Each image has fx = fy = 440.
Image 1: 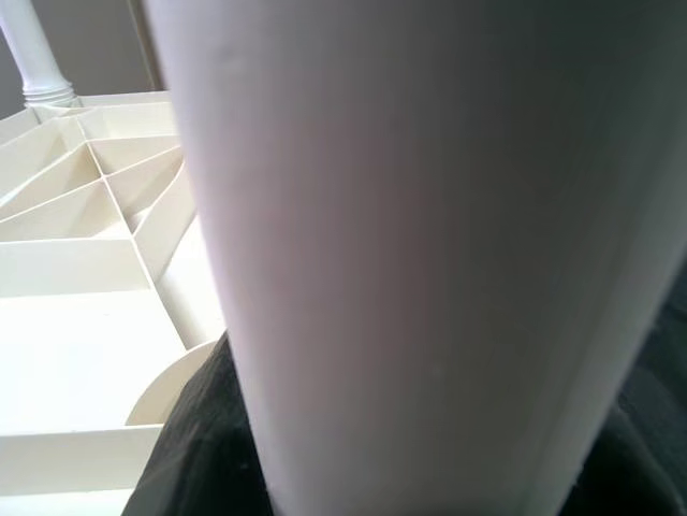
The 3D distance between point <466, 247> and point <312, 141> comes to 2 centimetres.
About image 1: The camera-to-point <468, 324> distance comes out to 5 centimetres.
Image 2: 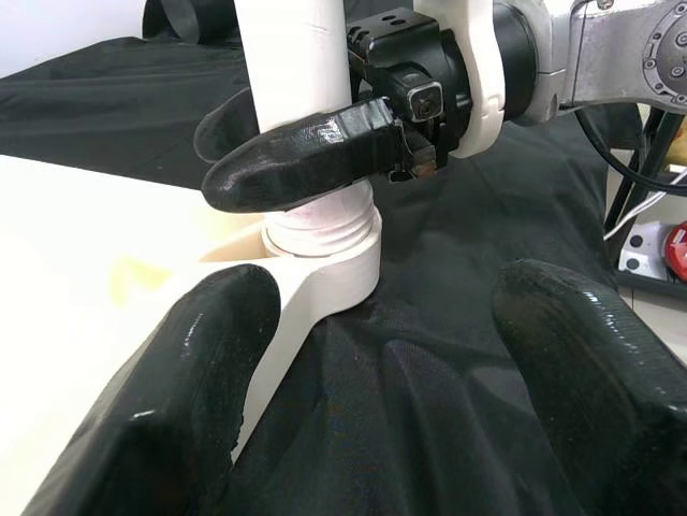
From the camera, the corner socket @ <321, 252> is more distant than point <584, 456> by 14 centimetres.
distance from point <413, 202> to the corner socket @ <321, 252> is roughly 12 centimetres
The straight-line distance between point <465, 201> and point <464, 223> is 3 centimetres.
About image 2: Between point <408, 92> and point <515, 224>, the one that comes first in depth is point <408, 92>.
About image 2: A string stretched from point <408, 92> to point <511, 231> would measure 16 centimetres.
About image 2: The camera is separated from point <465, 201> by 30 centimetres.
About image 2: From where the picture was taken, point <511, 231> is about 27 centimetres away.
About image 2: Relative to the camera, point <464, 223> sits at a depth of 28 centimetres.
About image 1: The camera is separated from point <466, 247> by 5 centimetres.
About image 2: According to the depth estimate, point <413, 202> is 30 centimetres from the camera.
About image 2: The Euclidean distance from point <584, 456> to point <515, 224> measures 23 centimetres.
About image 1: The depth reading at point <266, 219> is 5 centimetres.
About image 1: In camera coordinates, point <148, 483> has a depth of 6 centimetres.
